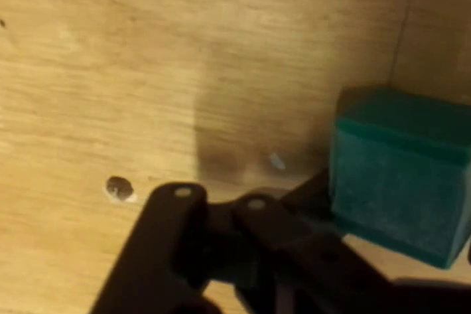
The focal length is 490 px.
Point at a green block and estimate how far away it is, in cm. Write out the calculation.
Location: (394, 186)
Endpoints: (388, 249), (424, 96)
Span in pixels = √((424 − 388)² + (249 − 96)²) = 157 px
Actual span ≈ 4.4 cm
Depth = focal length × actual span ÷ span in pixels = 490 × 4.4 ÷ 157 = 13.7 cm
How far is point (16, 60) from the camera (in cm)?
14.3
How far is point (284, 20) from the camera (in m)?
0.134
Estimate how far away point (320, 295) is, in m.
0.087
